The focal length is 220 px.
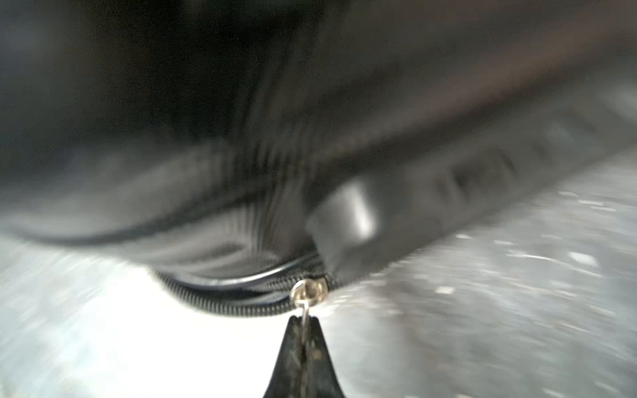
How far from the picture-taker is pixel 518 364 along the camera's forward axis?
0.147 m

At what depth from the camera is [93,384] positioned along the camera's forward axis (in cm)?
17.6

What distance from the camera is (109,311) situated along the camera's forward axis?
0.647ft

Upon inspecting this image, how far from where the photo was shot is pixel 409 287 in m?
0.173

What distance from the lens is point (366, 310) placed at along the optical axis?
0.170 metres

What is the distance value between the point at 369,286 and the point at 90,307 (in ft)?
0.811

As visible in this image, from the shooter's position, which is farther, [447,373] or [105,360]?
[105,360]

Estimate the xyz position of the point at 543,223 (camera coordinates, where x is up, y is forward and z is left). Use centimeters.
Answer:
(-1.8, 17.8, -18.8)

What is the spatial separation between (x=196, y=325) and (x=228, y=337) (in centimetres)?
3.0

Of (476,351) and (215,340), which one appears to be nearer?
(476,351)

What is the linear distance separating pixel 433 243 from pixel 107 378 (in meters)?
0.279

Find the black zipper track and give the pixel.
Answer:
(235, 303)

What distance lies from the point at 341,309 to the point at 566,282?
0.164 m

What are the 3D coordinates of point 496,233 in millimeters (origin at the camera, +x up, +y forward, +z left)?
(-26, 180, -151)

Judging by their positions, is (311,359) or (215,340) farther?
(215,340)

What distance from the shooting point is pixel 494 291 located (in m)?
0.165

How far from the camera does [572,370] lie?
0.468ft

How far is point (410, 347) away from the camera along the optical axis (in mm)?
158
